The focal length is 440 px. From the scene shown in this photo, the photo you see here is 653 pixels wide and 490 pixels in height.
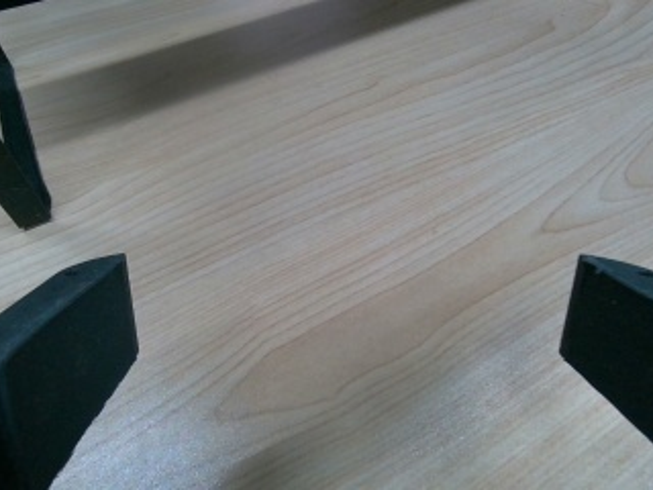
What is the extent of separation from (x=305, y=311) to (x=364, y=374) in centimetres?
2.4

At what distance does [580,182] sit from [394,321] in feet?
0.28

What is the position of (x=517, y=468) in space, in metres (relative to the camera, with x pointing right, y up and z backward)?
(0.040, -0.047, -0.094)

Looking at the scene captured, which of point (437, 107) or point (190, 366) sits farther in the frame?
point (437, 107)

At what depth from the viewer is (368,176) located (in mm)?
157

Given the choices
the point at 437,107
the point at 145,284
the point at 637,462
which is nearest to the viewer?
the point at 637,462

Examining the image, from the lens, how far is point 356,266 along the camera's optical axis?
5.15 inches

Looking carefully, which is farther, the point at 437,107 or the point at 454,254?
the point at 437,107

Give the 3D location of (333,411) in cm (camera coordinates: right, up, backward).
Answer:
(0.1, -3.9, -10.3)

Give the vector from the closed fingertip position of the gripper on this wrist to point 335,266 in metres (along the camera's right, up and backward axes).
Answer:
(-0.001, 0.001, -0.017)

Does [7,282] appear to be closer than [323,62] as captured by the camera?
Yes

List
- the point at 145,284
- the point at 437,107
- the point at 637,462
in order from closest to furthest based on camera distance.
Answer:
the point at 637,462 < the point at 145,284 < the point at 437,107

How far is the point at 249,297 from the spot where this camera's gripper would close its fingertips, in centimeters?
2.8

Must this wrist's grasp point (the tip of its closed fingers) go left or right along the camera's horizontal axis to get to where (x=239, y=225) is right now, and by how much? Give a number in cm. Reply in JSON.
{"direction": "left", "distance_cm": 3.2}

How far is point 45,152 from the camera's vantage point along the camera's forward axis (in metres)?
0.17

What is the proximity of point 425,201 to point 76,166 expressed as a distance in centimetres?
13.3

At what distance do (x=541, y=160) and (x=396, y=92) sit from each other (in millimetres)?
67

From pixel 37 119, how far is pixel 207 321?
14.5 cm

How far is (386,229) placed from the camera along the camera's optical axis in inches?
5.51

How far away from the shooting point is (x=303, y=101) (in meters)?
0.19

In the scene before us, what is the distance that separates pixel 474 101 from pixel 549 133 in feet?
0.11

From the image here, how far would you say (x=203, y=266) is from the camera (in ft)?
0.43

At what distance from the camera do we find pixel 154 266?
13.4cm

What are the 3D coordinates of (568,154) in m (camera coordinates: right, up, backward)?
(0.086, 0.032, -0.162)

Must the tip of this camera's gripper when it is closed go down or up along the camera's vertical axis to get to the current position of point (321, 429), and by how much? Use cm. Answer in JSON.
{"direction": "down", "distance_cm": 3.4}

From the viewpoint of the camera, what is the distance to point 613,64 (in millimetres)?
203

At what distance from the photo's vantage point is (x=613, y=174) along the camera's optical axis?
15.4 centimetres
